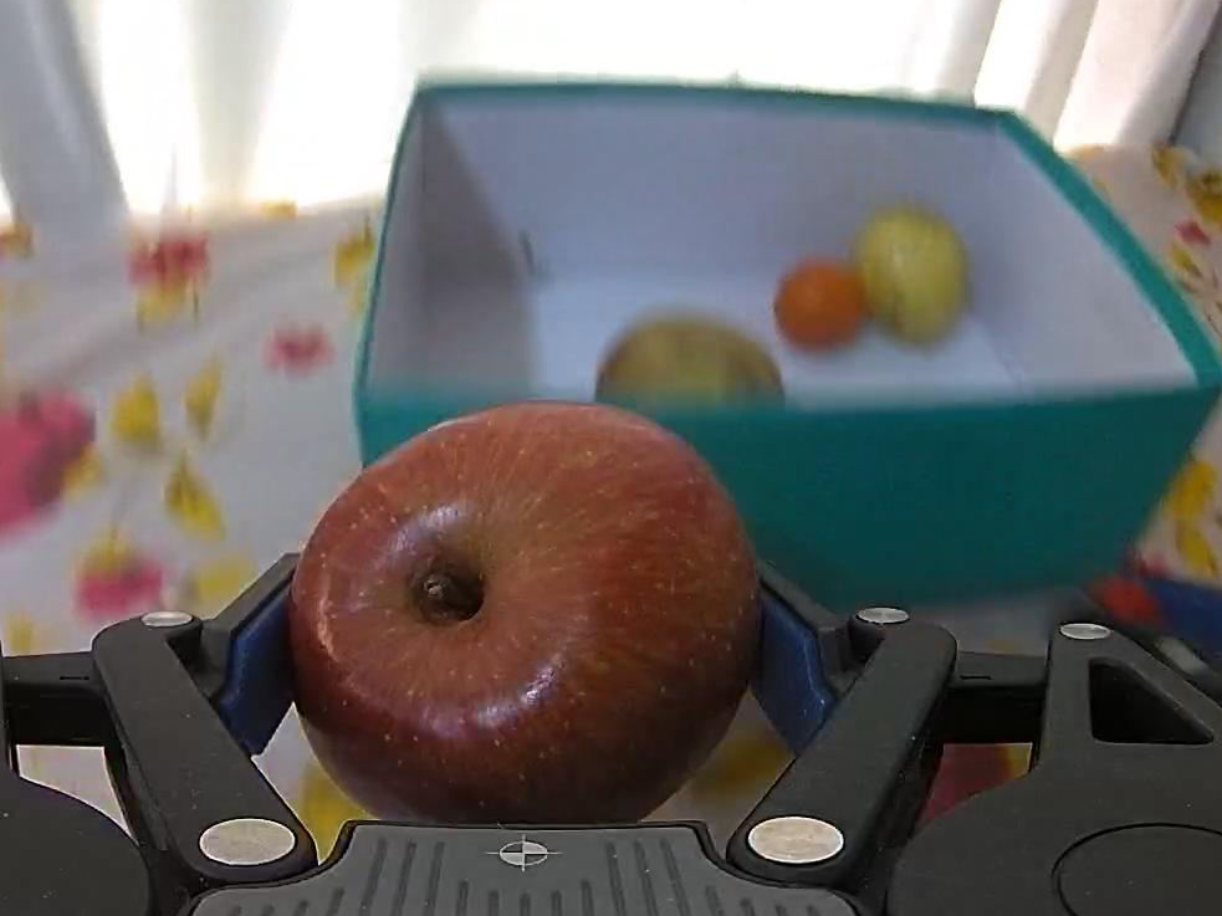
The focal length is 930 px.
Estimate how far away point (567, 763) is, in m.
0.097
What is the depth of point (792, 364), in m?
0.412
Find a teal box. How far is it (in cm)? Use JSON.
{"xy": [1011, 455], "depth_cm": 25.3}
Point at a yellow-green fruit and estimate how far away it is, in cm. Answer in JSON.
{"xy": [906, 252], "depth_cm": 39.7}
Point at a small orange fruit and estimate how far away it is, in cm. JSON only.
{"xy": [824, 303], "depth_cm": 39.7}
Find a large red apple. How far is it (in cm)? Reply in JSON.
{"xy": [527, 605], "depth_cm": 10.4}
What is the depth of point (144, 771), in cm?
6.8
